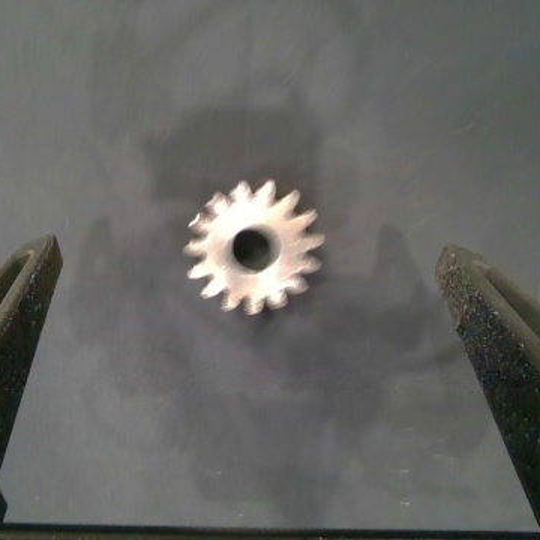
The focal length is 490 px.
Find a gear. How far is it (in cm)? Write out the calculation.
Location: (246, 272)
Edges: (216, 196), (287, 292)
Span in pixels = √((287 - 216)² + (292 - 196)²) = 119 px
True span ≈ 4.1 cm
Distance from the camera = focal length · true span / span in pixels = 490 · 4.1 / 119 = 16.9 cm
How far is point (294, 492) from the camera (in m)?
0.209
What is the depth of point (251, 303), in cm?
17.2
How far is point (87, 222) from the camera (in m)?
0.181
